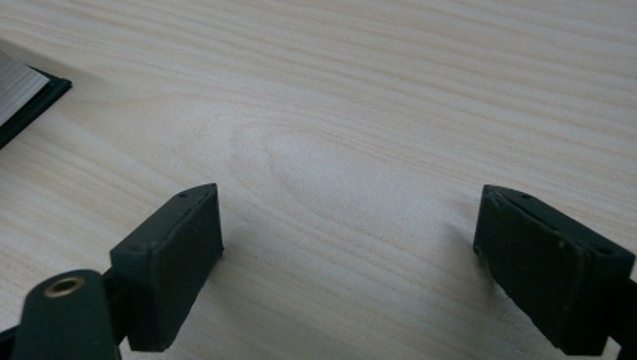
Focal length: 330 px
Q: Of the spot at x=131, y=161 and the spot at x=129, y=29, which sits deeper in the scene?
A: the spot at x=129, y=29
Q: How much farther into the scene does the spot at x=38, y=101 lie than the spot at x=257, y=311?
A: roughly 3.6 cm
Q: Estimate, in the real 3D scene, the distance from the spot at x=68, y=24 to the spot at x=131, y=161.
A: roughly 9.5 cm
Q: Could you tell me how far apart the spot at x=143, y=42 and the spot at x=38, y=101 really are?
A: roughly 4.9 cm
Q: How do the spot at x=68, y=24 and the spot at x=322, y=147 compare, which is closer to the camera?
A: the spot at x=322, y=147
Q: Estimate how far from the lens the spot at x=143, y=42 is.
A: roughly 15.0 cm
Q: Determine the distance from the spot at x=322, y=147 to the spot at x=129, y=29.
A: roughly 11.5 cm
